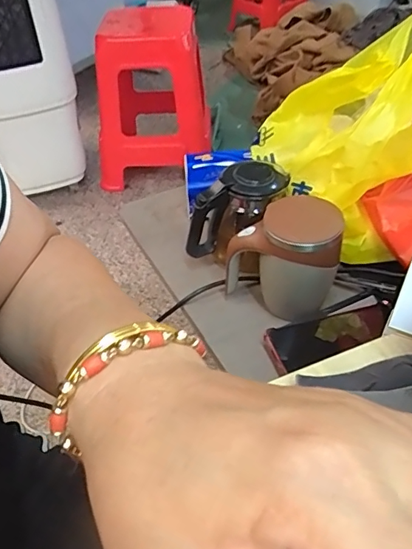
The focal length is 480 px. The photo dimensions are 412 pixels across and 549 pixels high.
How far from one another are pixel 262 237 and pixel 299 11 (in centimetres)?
190.3

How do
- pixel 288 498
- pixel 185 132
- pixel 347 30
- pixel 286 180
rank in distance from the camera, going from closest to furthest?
pixel 288 498
pixel 286 180
pixel 185 132
pixel 347 30

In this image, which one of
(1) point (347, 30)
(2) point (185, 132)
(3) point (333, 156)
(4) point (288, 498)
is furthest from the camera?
(1) point (347, 30)

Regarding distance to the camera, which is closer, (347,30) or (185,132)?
(185,132)

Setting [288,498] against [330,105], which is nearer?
[288,498]

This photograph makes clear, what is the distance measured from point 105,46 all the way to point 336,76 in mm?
1078

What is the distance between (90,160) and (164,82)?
0.725 meters

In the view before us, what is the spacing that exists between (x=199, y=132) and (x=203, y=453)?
1632 mm

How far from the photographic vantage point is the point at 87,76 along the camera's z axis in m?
2.067

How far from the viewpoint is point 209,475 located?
10.7cm

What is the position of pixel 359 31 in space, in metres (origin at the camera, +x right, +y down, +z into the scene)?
(0.552, -0.868, 1.854)

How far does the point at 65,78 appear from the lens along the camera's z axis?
1461 mm

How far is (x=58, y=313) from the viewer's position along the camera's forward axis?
22.5 cm

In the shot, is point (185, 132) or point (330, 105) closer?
point (330, 105)

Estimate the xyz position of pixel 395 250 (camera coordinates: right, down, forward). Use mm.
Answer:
(226, -27, 586)

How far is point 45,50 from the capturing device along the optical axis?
4.573 feet

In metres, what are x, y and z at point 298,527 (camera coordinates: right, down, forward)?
(0.019, 0.051, 0.093)

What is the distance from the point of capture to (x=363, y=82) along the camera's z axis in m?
0.603

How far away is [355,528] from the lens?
8.9 centimetres

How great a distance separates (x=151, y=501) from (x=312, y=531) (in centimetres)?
4.0

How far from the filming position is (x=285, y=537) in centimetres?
9.5

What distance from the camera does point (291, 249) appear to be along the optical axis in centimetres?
52.1

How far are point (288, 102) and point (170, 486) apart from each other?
27.73 inches
